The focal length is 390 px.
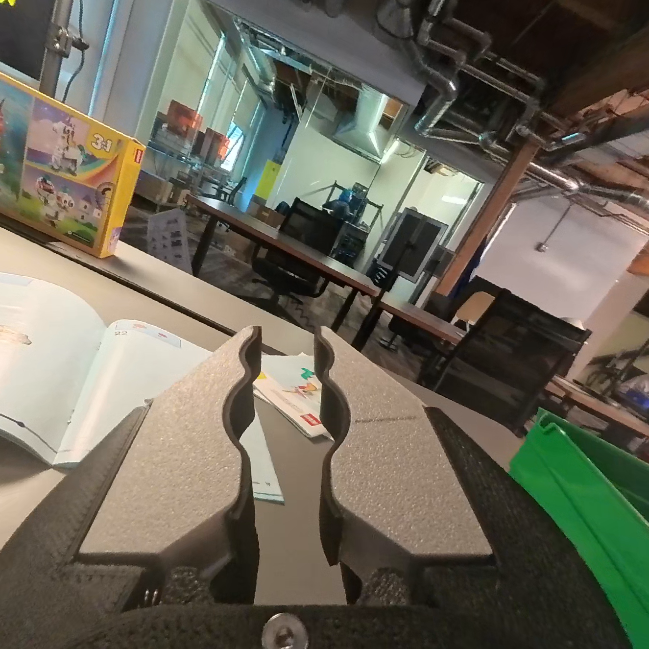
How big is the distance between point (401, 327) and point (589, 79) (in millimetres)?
3139

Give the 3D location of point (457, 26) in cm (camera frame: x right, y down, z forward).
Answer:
(120.3, -274.3, 417.1)

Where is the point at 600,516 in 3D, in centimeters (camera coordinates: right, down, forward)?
(14.1, 10.1, 20.8)

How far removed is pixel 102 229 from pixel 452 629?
1.724 ft

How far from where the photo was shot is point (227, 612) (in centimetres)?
4.8

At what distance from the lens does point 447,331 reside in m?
2.400

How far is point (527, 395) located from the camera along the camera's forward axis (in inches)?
79.74

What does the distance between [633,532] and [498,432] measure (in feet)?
1.472

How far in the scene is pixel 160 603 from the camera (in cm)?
5.7

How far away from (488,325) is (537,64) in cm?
398.6

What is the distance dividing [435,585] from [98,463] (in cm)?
6.6

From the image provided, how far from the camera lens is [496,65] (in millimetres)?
4692

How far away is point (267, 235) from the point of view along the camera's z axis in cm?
226.8

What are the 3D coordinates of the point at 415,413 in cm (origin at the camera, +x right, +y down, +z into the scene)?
(2.1, 2.2, 9.3)

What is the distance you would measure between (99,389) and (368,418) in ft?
0.693

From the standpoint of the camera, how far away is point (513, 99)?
489.4 centimetres

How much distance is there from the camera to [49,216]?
456 millimetres

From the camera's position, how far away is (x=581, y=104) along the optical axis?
4208 mm
